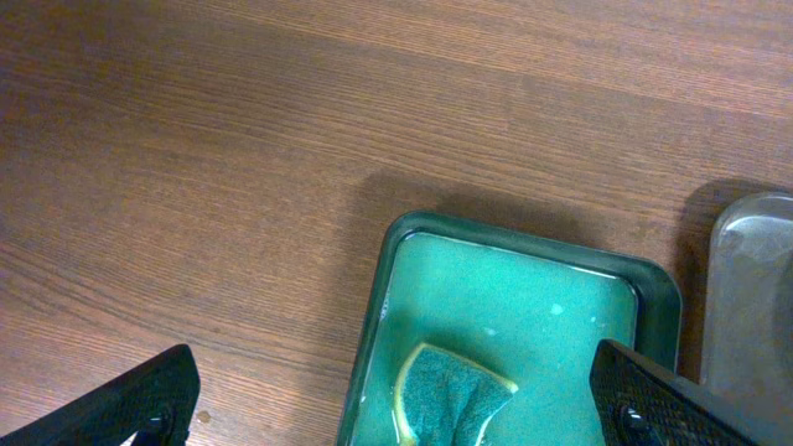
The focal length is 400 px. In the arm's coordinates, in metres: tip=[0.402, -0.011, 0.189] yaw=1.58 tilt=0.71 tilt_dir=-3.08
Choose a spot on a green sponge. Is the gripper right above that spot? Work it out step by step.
Green sponge: pixel (452, 394)
Spot straight below the gripper: (408, 341)
Error right in the picture: about 0.028 m
Error up in the picture: about -0.030 m
Picture right, in the arm's axes = (cos(yaw), sin(yaw)) = (cos(1.58), sin(1.58)) = (-0.009, 1.000)
Picture up, in the arm's axes = (-sin(yaw), cos(yaw)) = (-1.000, -0.009)
Move = error right * picture right + error up * picture up = 0.028 * (-0.009, 1.000) + (-0.030) * (-1.000, -0.009) = (0.030, 0.028) m
Goal = tip + move = (0.402, -0.011) + (0.030, 0.028) = (0.432, 0.017) m
Length of the move = sqrt(0.030^2 + 0.028^2) = 0.041 m
Lined up (within 0.02 m)? 0.041 >= 0.02, so no
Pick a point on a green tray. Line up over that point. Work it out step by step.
Green tray: pixel (428, 228)
Spot straight below the gripper: (408, 341)
Error right in the picture: about 0.015 m
Error up in the picture: about 0.079 m
Picture right, in the arm's axes = (cos(yaw), sin(yaw)) = (cos(1.58), sin(1.58)) = (-0.009, 1.000)
Picture up, in the arm's axes = (-sin(yaw), cos(yaw)) = (-1.000, -0.009)
Move = error right * picture right + error up * picture up = 0.015 * (-0.009, 1.000) + 0.079 * (-1.000, -0.009) = (-0.079, 0.014) m
Goal = tip + move = (0.402, -0.011) + (-0.079, 0.014) = (0.323, 0.003) m
Length of the move = sqrt((-0.079)^2 + 0.014^2) = 0.080 m
Lined up already (within 0.02 m)? 0.080 >= 0.02, so no
